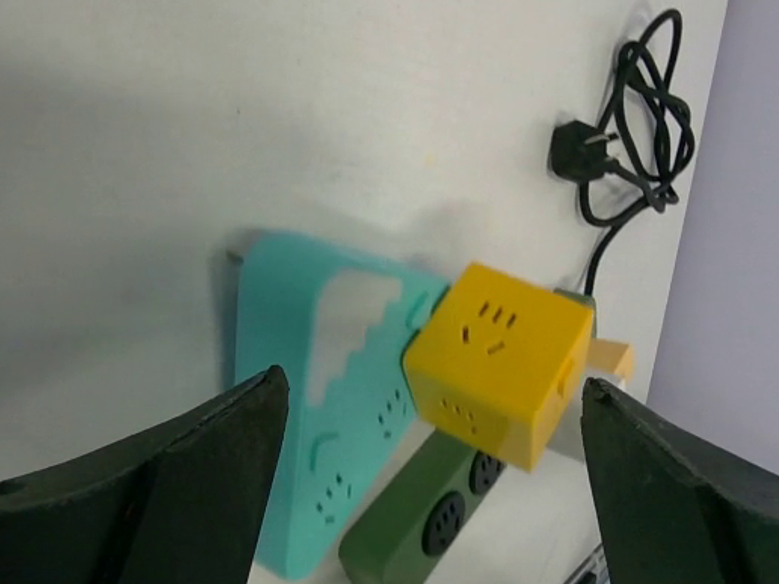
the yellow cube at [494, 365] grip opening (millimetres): 67
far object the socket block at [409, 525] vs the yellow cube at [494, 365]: socket block
